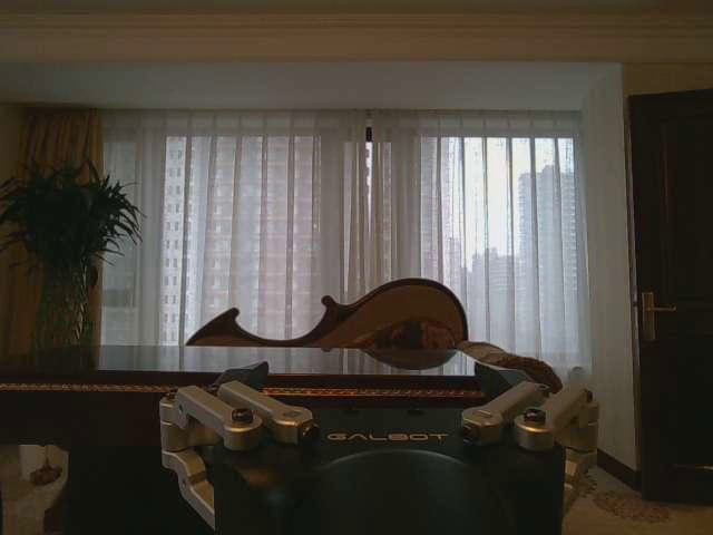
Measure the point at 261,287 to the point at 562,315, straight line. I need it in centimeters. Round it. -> 215
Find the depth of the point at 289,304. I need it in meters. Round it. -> 3.12
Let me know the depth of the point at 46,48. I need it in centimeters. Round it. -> 234
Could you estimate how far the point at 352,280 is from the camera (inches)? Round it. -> 123
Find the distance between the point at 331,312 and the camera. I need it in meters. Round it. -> 2.52
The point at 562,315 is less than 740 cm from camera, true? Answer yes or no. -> Yes
